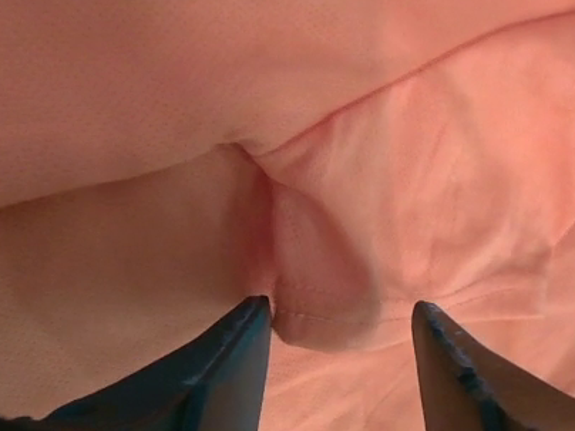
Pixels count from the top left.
- Compute the depth of the spot at (538,135) in camera coordinates.
A. 12.3 inches B. 37.8 inches C. 21.5 inches D. 7.0 inches
- D
- Relative to the camera, is the spot at (9,60) nearer than the spot at (460,198)?
A. Yes B. No
- A
- Find the distance between the spot at (564,383) and the spot at (33,142).
A. 10.5 inches B. 21.5 inches C. 5.1 inches D. 44.1 inches
- A
- So which is further, the spot at (431,233) or the spot at (564,383)?
A. the spot at (431,233) B. the spot at (564,383)
- B
